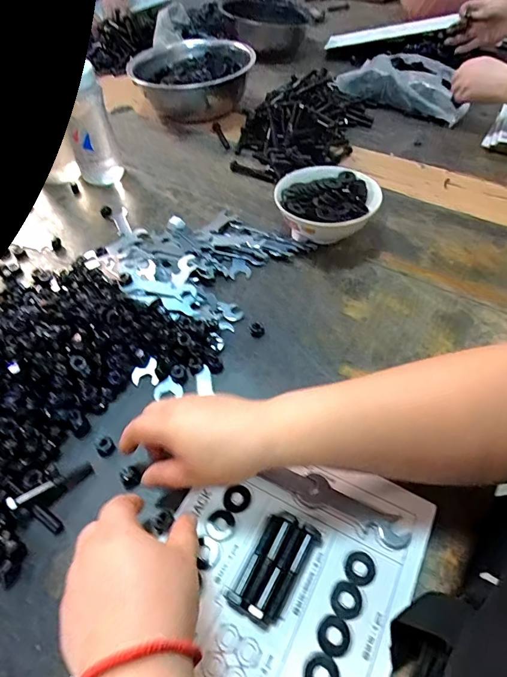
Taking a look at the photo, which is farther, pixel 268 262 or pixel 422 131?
pixel 422 131

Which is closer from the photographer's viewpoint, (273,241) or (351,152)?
(273,241)

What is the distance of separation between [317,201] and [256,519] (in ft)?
1.325

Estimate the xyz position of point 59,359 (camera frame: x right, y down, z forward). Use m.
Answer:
(-0.197, 0.022, 0.424)

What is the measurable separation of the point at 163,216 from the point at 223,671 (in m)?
0.556

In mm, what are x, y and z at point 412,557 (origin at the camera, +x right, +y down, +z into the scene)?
(126, 173, 332)

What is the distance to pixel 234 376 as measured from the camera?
46.0cm

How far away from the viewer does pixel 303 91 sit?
2.636 feet

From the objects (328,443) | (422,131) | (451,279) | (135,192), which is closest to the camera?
(328,443)

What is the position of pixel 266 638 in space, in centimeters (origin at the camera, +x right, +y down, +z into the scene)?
(0.9, 21.6, 30.3)

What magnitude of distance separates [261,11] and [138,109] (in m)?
0.727

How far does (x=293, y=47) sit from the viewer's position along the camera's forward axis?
42.58 inches

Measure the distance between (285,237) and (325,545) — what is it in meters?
0.399

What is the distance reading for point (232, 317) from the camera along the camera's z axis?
50.9cm

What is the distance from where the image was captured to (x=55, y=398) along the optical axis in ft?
1.371

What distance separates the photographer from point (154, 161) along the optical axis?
0.751 meters

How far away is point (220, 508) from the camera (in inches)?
14.28

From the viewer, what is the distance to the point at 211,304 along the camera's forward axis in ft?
1.700

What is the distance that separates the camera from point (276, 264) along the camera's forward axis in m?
0.568

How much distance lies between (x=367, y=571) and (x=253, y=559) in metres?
0.089

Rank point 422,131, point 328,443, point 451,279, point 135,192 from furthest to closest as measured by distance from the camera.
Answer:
1. point 422,131
2. point 135,192
3. point 451,279
4. point 328,443

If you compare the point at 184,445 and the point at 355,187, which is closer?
the point at 184,445

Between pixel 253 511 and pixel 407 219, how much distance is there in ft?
1.587
